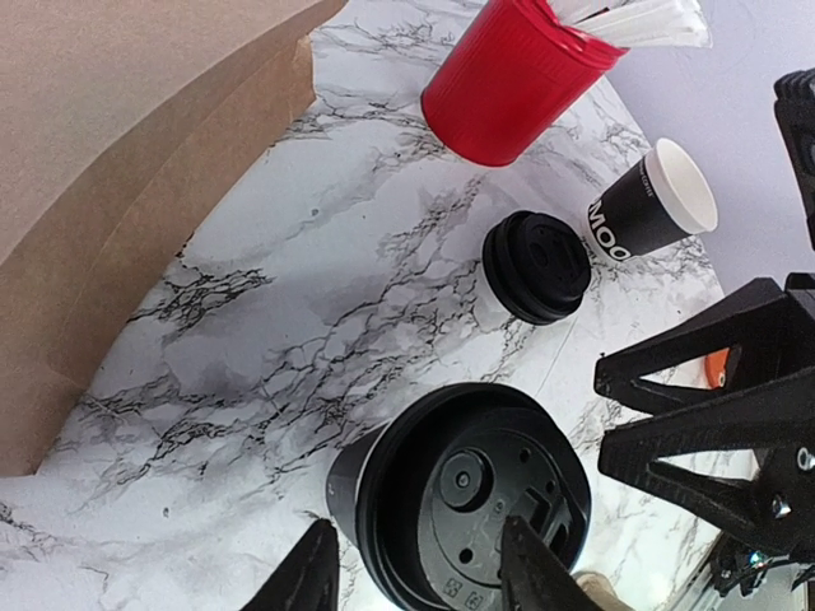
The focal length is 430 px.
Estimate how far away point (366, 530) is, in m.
0.112
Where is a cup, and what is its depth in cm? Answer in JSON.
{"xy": [660, 204], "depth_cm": 29.6}
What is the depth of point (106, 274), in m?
0.160
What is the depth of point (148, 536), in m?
0.171
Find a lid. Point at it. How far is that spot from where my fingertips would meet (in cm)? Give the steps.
Where the fingertips would meet: pixel (419, 537), depth ≈ 9.3 cm
Lid: pixel (536, 260), depth ≈ 29.7 cm
Forward = object depth - fingertip depth = 29.7 - 9.3 = 20.4 cm
Right of the fingertips ≈ 8.5 cm
Down from the fingertips ≈ -9.1 cm
Distance = √(forward² + right² + down²) = √(20.4² + 8.5² + (-9.1)²) = 23.9 cm
